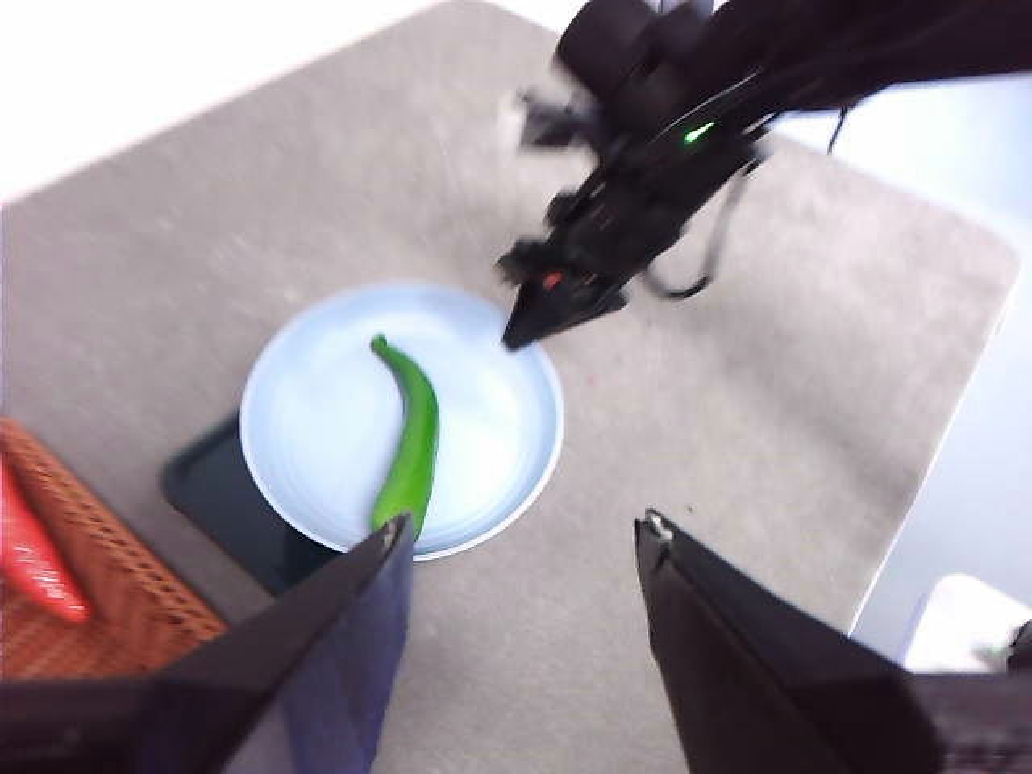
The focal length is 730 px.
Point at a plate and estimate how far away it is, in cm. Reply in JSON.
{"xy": [320, 407], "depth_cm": 53.8}
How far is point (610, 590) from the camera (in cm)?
49.1
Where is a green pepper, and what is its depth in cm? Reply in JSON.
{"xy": [410, 479], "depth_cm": 48.2}
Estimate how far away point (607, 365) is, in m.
0.62
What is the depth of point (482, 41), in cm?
94.4
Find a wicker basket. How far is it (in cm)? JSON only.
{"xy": [149, 621], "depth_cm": 40.8}
